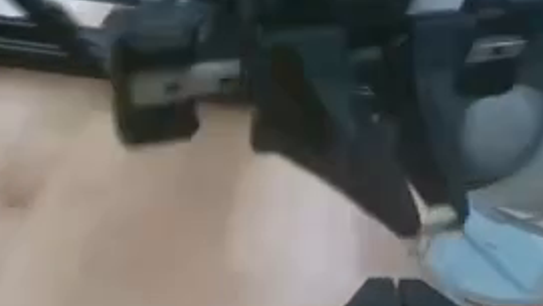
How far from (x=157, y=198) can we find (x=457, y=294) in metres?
0.233

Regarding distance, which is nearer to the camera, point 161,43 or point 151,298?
point 161,43

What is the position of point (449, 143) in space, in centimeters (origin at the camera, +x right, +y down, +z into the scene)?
(6.4, -0.3, 22.8)

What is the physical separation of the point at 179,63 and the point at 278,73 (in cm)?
3.7

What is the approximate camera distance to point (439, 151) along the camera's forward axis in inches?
8.94

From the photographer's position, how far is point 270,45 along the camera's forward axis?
0.781 feet

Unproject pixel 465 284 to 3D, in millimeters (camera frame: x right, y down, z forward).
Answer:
(135, 91, 434)

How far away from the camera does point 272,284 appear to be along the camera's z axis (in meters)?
0.431

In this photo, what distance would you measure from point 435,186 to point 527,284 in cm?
25.2

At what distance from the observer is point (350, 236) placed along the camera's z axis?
0.482m

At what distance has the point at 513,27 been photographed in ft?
0.934

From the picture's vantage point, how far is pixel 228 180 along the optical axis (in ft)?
1.737

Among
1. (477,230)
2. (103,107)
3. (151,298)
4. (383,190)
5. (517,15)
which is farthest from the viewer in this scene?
(103,107)

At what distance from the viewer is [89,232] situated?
1.516 feet

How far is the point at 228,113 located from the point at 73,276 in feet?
0.808

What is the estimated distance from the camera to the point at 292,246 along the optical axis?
0.467m

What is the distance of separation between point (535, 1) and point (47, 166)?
387 millimetres

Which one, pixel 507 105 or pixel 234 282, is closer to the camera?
pixel 507 105

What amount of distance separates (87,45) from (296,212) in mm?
277

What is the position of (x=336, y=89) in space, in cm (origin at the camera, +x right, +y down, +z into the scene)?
(2.4, -2.2, 23.2)

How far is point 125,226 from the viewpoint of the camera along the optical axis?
469mm

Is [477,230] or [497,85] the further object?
[477,230]

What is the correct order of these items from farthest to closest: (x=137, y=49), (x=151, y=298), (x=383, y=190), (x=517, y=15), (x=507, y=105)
(x=151, y=298) > (x=507, y=105) > (x=517, y=15) > (x=137, y=49) > (x=383, y=190)
